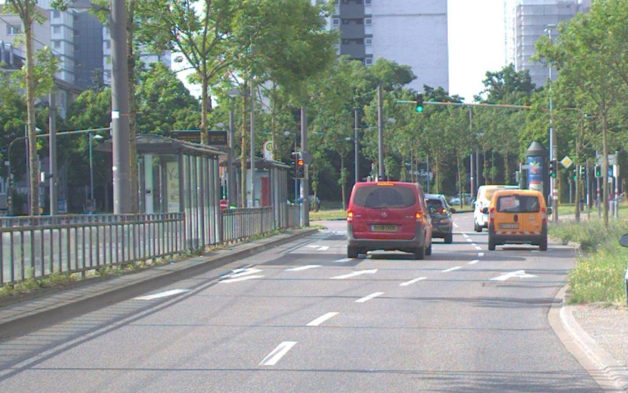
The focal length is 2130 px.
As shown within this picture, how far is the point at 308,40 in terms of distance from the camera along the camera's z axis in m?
55.5

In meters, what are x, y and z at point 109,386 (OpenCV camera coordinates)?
(-1.61, 1.48, 16.77)

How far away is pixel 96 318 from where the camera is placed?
83.8ft

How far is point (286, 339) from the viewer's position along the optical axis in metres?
22.0

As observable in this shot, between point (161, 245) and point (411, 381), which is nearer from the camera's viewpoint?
point (411, 381)

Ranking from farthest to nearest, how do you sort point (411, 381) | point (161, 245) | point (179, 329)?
point (161, 245), point (179, 329), point (411, 381)

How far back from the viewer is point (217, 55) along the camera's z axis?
6920cm

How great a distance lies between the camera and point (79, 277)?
1184 inches

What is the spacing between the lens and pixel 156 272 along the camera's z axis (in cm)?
3553

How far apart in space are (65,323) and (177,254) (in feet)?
58.1

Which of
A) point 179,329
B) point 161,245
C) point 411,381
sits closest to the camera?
point 411,381

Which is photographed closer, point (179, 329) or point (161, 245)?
point (179, 329)

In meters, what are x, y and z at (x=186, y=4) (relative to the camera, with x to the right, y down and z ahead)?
(-3.57, -5.37, 60.18)

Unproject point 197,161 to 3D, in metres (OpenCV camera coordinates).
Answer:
(-2.99, -0.90, 54.91)

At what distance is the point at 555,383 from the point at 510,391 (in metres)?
0.99

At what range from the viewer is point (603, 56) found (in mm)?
57140

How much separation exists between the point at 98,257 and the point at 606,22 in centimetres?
2755

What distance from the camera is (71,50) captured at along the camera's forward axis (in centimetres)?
3270

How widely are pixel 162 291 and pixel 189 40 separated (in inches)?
1123

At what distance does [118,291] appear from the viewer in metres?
29.7

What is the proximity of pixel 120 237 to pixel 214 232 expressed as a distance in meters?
14.7

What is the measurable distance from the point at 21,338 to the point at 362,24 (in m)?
37.5
